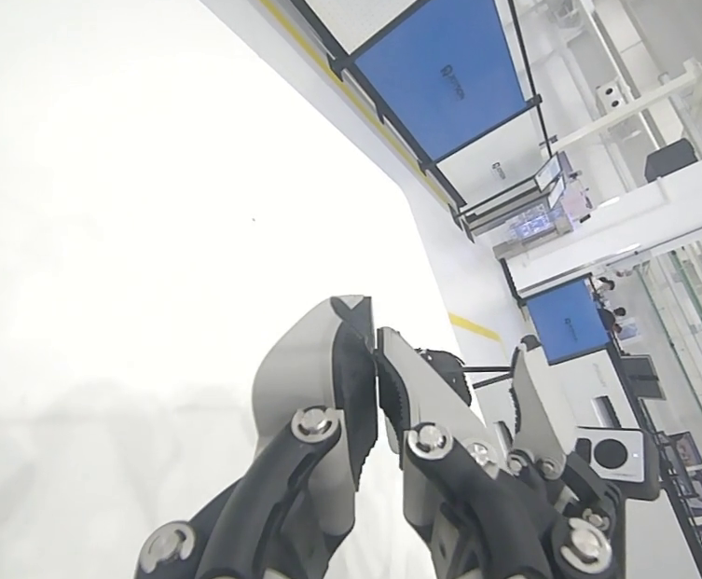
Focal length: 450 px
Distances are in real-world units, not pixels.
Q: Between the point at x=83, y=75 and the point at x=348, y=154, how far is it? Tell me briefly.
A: That's roughly 351 mm.
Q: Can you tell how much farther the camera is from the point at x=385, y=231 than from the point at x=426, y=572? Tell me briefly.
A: Roughly 249 mm.
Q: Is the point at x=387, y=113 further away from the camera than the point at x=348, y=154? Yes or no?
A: yes
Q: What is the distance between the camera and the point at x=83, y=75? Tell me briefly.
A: About 258 mm from the camera.
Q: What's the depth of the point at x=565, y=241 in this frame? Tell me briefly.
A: It's about 4073 mm away.
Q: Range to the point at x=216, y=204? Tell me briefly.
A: It's roughly 307 mm from the lens.
